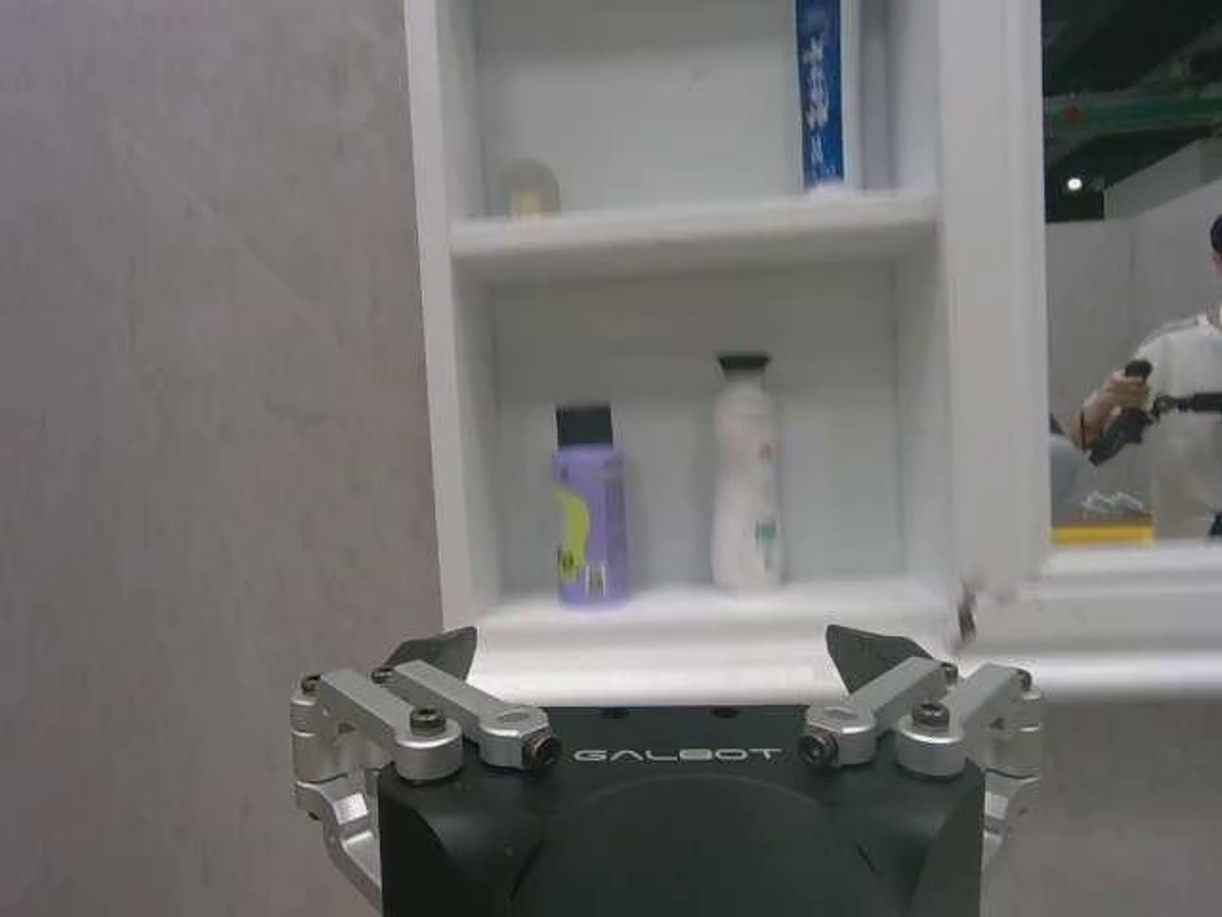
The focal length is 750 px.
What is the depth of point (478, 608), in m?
0.425
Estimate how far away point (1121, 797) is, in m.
0.487
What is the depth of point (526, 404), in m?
0.506
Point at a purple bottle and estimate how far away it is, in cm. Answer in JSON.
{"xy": [589, 509], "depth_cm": 44.1}
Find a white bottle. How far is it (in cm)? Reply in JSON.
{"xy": [743, 474], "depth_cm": 45.1}
